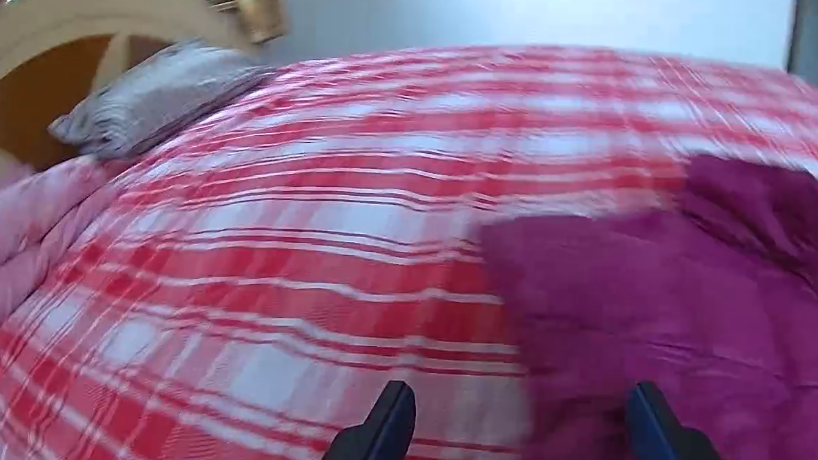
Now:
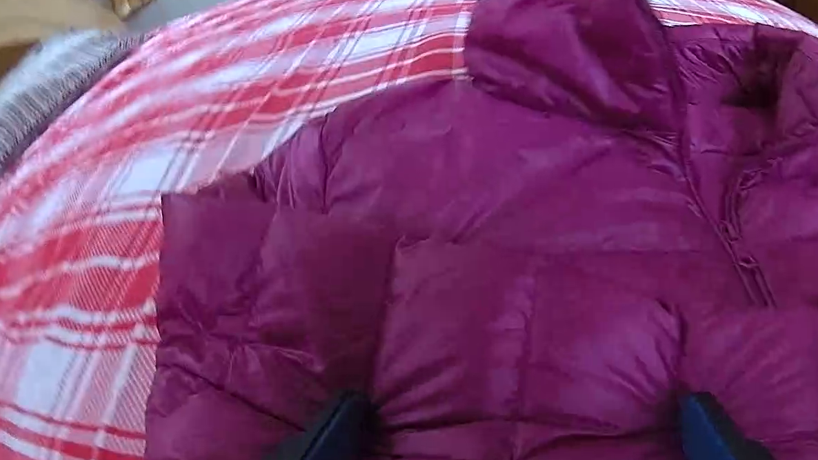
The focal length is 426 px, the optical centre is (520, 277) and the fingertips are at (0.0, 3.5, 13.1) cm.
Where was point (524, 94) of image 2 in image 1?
[723, 232]
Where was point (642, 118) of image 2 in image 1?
[801, 261]
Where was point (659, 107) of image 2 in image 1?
[814, 258]
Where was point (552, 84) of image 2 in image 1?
[747, 231]
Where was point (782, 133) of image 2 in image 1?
out of view
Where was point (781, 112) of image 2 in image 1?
out of view
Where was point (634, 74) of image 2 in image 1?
[797, 230]
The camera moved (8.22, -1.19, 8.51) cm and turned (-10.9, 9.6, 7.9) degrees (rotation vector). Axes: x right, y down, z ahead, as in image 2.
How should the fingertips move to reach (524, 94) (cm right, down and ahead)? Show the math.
Match in image 1: (723, 232)
Lens distortion: too large to triangulate
Estimated depth ≈ 17.8 cm
Right of the camera ≈ 0.2 cm
Down from the camera ≈ -8.2 cm
Offset = (right, down, depth) - fingertips = (0.2, -8.2, 17.8) - (0.0, 3.5, 13.1) = (0.2, -11.7, 4.7) cm
Between the fingers? no
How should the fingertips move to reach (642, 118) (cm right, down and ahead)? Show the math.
Match in image 1: (801, 261)
Lens distortion: too large to triangulate
Estimated depth ≈ 16.0 cm
Right of the camera ≈ 5.0 cm
Down from the camera ≈ -6.5 cm
Offset = (right, down, depth) - fingertips = (5.0, -6.5, 16.0) - (0.0, 3.5, 13.1) = (5.0, -10.0, 2.9) cm
Between the fingers? no
